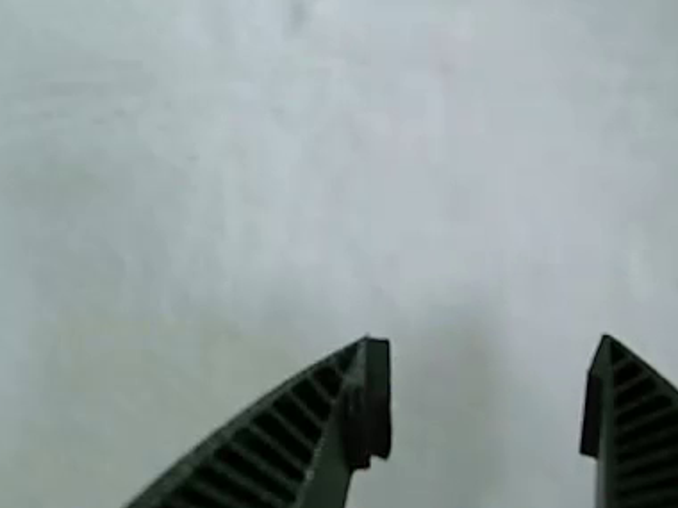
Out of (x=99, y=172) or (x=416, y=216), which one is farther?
(x=99, y=172)

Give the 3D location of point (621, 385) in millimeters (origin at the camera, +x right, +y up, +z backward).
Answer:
(41, -19, -113)

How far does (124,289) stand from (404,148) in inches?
2.68

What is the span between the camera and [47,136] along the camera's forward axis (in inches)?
7.79

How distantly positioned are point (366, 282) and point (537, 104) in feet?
0.172

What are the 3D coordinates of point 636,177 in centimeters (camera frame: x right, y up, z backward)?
(6.0, 1.5, -15.7)

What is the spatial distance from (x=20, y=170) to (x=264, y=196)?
2.39 inches

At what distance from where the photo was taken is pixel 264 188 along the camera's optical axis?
0.179 m

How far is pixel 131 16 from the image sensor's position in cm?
20.1

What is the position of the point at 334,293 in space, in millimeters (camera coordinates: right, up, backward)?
(-1, -8, -168)

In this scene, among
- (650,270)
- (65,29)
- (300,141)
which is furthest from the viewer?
(65,29)

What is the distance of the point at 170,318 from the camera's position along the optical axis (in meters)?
0.177

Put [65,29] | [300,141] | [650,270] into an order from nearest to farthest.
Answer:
[650,270]
[300,141]
[65,29]

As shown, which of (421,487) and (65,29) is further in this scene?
(65,29)

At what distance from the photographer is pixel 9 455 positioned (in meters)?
0.178

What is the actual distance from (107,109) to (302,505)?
0.127 metres

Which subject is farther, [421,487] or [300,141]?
[300,141]

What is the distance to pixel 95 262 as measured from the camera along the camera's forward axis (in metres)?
0.185

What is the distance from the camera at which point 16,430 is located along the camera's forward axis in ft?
0.588

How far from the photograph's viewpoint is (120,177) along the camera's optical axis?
0.189 m

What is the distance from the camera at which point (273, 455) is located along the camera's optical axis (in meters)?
0.107

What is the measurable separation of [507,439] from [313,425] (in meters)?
0.052
